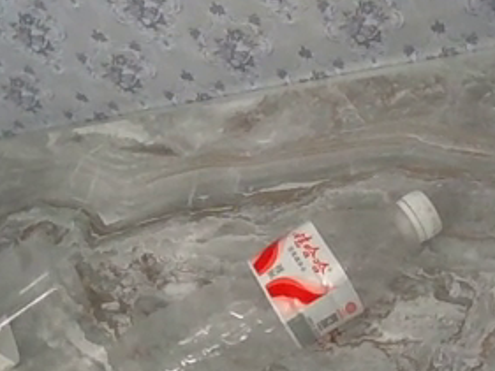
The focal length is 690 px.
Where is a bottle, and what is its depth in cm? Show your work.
Location: (314, 280)
Opposite edges: (255, 255), (310, 346)
Apparent size = √((310 - 255)² + (346 - 255)²) = 106 px
True size ≈ 6.6 cm
Distance from the camera = focal length · true size / apparent size = 690 · 6.6 / 106 = 43.0 cm
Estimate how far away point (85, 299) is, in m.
0.55
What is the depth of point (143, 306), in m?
0.52
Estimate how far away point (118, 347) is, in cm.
50.7
